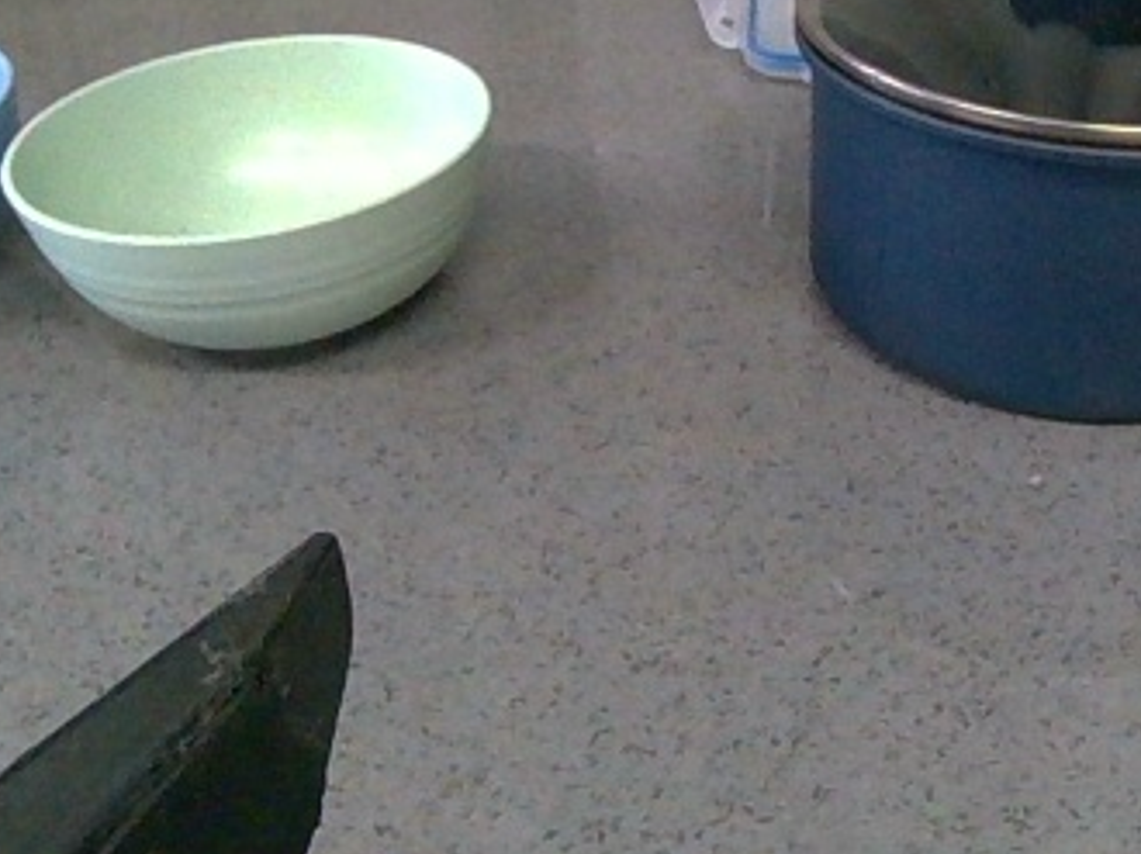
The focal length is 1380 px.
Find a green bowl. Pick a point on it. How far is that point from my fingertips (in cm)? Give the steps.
Where the fingertips would meet: pixel (883, 575), depth ≈ 10.0 cm
Green bowl: pixel (247, 195), depth ≈ 44.4 cm
Forward = object depth - fingertip depth = 44.4 - 10.0 = 34.4 cm
Right of the fingertips ≈ -17.9 cm
Down from the fingertips ≈ -4.5 cm
Straight-line distance = sqrt(forward^2 + right^2 + down^2) = sqrt(34.4^2 + (-17.9)^2 + (-4.5)^2) = 39.0 cm
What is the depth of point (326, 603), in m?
0.096
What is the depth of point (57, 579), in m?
0.312
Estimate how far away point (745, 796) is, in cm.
26.0
